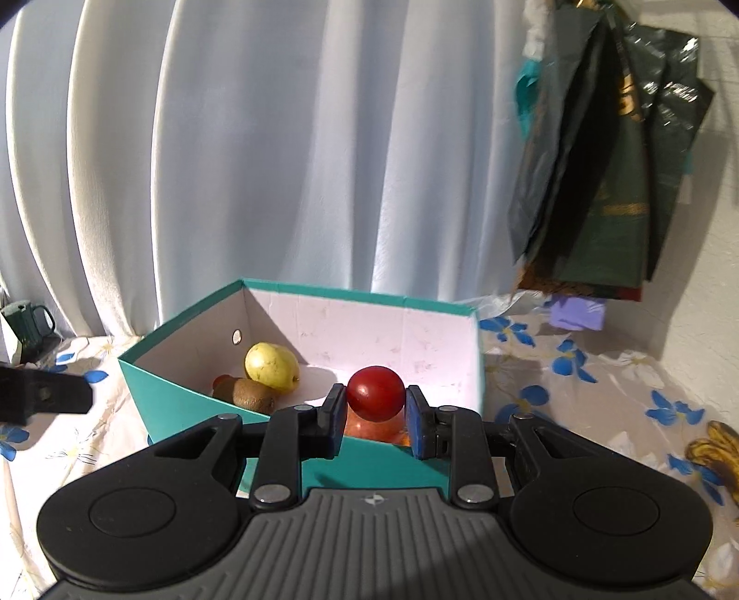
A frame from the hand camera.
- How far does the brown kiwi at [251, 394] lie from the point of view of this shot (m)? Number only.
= 0.318
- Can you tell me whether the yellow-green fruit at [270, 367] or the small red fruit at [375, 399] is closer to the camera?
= small red fruit
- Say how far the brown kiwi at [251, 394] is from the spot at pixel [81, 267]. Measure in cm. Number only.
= 41.1
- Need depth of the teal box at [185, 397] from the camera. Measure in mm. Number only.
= 212
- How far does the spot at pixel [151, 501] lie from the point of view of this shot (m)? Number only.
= 0.045
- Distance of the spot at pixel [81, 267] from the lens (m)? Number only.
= 0.418
